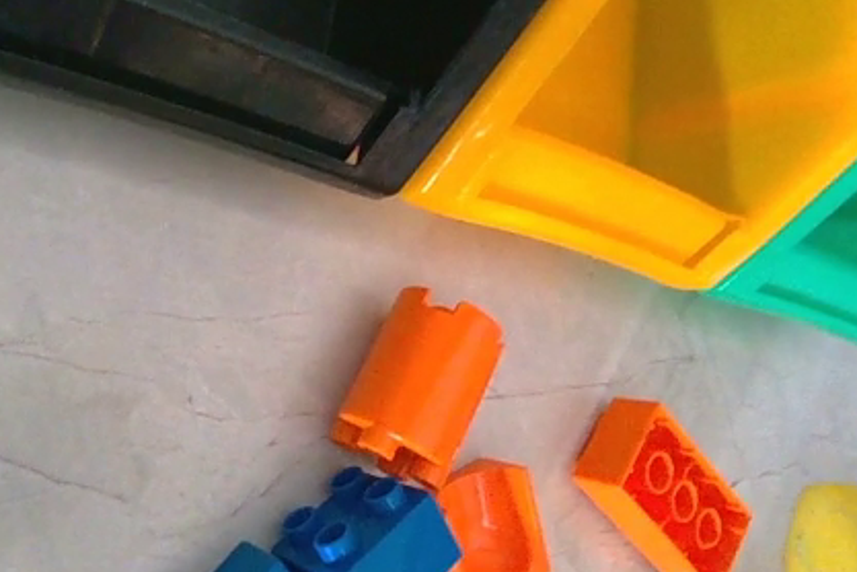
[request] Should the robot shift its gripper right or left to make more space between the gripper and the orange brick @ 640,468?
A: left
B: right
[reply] A
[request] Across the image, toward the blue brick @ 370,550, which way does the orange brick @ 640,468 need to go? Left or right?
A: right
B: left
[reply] B
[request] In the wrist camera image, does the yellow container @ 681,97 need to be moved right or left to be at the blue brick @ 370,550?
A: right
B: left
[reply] B
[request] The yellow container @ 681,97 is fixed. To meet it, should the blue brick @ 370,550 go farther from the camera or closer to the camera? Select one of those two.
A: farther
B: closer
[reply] A
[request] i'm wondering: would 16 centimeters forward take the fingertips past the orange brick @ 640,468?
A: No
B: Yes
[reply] B
